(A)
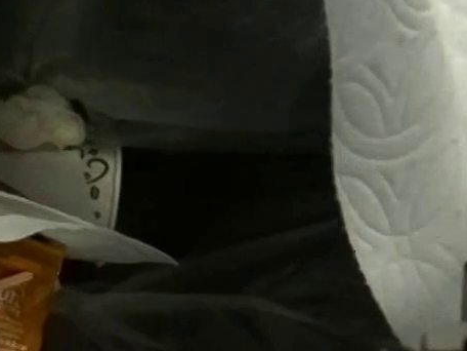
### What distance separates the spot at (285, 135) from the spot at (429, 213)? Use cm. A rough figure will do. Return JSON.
{"answer_cm": 30}

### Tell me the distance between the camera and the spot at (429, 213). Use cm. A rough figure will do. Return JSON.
{"answer_cm": 16}

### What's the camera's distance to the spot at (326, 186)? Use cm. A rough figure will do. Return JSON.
{"answer_cm": 51}

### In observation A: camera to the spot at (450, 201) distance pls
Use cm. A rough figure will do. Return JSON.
{"answer_cm": 16}

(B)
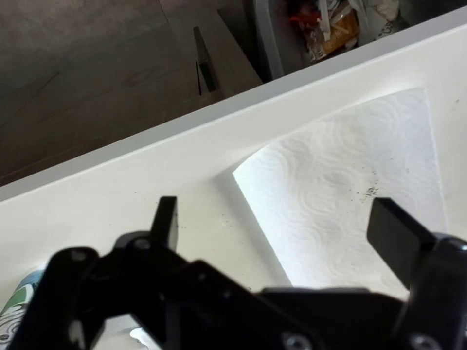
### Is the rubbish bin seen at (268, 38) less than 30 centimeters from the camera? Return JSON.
{"answer": false}

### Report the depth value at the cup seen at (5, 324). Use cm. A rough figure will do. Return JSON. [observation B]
{"answer_cm": 30}

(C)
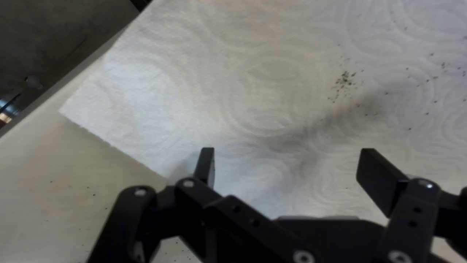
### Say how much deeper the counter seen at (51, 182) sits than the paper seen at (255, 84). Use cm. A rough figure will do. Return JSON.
{"answer_cm": 3}

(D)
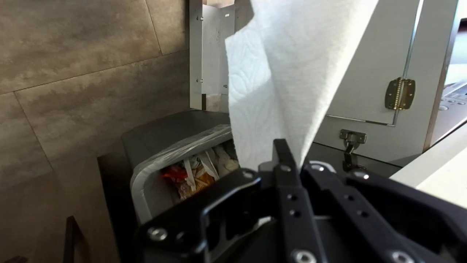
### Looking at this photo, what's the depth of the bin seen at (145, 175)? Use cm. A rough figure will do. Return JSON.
{"answer_cm": 49}

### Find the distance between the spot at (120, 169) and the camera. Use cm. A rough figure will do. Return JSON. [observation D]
{"answer_cm": 98}

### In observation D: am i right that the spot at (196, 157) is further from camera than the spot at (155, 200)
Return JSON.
{"answer": true}

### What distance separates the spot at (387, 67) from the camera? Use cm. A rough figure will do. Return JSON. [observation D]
{"answer_cm": 47}

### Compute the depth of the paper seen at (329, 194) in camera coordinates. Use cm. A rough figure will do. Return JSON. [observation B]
{"answer_cm": 37}

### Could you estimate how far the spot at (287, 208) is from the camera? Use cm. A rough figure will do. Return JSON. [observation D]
{"answer_cm": 9}

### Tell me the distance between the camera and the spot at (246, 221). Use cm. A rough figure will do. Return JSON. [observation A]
{"answer_cm": 51}

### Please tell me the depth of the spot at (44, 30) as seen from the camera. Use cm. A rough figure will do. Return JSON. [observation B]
{"answer_cm": 101}

